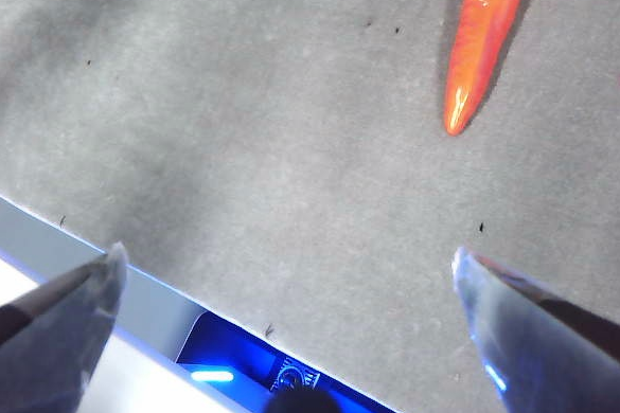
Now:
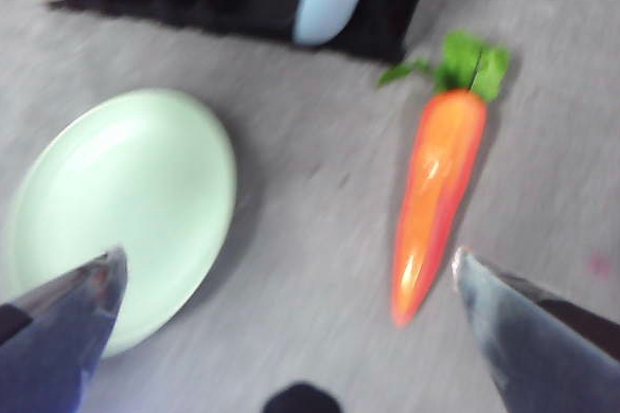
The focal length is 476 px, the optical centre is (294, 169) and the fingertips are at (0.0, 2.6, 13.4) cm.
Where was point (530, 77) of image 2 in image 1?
out of view
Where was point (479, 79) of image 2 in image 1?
out of view
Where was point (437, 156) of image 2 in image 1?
out of view
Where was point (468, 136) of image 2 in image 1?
out of view
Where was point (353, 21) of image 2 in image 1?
out of view
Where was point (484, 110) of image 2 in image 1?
out of view
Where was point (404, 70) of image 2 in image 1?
out of view
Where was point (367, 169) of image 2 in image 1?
[418, 20]
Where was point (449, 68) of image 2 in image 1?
out of view
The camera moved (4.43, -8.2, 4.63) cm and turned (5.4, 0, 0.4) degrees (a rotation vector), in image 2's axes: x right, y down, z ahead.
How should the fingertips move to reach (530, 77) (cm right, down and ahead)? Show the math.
Match in image 1: out of view, so can't triangulate
Depth: about 32.3 cm
Right of the camera: about 15.9 cm
Down from the camera: about -6.1 cm
From the fingertips = (right, down, depth) - fingertips = (15.9, -6.1, 32.3) - (0.0, 2.6, 13.4) = (15.9, -8.7, 18.9) cm
Between the fingers? no
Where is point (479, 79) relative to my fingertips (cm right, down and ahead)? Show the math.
Match in image 1: out of view, so can't triangulate
Depth: about 30.6 cm
Right of the camera = (x - centre x) * depth / focal length = (479 - 294) * 30.6 / 476 = 11.9 cm
Down from the camera = (y - centre y) * depth / focal length = (79 - 169) * 30.6 / 476 = -5.8 cm
From the fingertips = (right, down, depth) - fingertips = (11.9, -5.8, 30.6) - (0.0, 2.6, 13.4) = (11.9, -8.4, 17.2) cm
Between the fingers? no
